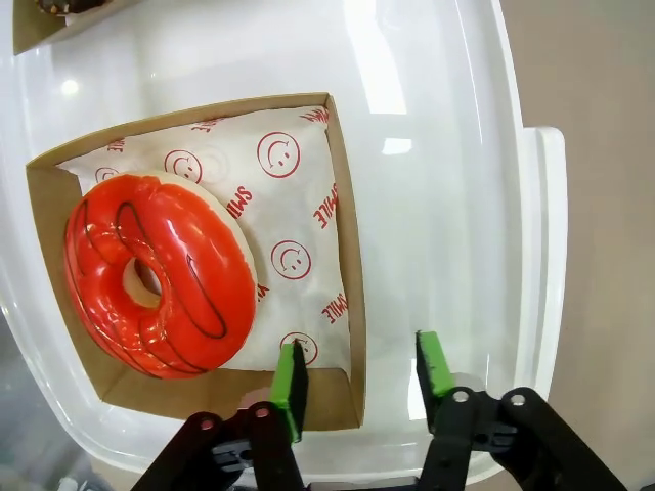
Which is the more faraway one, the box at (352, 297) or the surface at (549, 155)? box at (352, 297)
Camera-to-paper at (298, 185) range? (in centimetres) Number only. 14.2
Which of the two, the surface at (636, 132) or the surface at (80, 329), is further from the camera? surface at (80, 329)
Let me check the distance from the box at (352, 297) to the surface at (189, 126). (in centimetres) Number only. 9.3
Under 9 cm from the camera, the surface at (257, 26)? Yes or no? no
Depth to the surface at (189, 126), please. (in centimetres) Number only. 13.2
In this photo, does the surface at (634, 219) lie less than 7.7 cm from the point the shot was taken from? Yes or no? no
